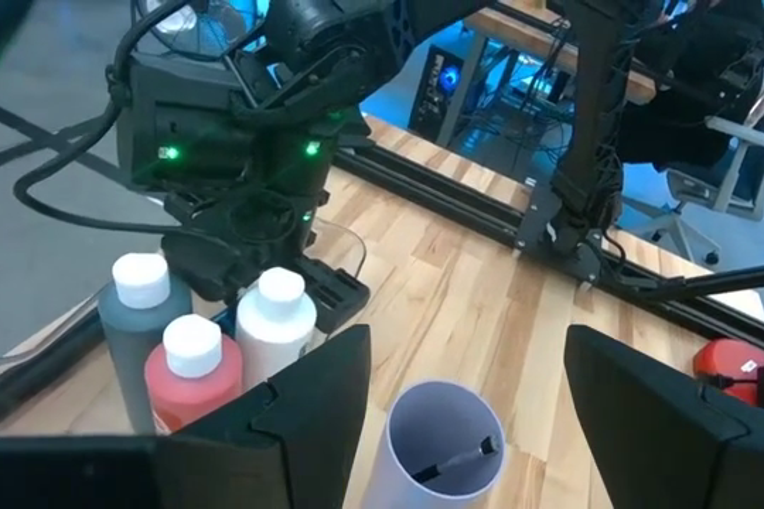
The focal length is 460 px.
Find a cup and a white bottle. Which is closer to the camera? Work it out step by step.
Cup: at (440, 422), depth ≈ 32.1 cm
White bottle: at (278, 310), depth ≈ 28.2 cm
Compare the depths: 28.2 < 32.1
Closer: white bottle
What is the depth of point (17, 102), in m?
1.833
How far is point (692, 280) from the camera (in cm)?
60.7
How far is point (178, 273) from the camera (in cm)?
29.6
